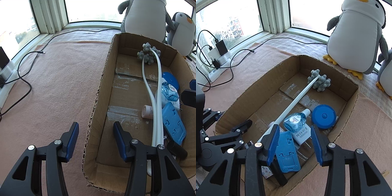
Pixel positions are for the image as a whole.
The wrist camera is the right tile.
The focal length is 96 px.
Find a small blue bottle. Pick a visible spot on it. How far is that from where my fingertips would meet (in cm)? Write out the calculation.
Where the fingertips would meet: pixel (295, 128), depth ≈ 12.9 cm
Small blue bottle: pixel (295, 122), depth ≈ 15.0 cm
Ahead = object depth − fingertip depth = 15.0 − 12.9 = 2.1 cm
Right of the fingertips ≈ 0.0 cm
Down from the fingertips ≈ -0.4 cm
Total distance = √(ahead² + right² + down²) = √(2.1² + 0.0² + (-0.4)²) = 2.1 cm
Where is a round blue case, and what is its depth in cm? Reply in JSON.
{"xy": [324, 116], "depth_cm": 17.8}
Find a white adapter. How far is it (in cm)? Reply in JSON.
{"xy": [302, 135], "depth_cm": 15.8}
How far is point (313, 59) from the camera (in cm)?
20.0
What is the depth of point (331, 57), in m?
0.28
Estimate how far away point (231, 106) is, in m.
0.15
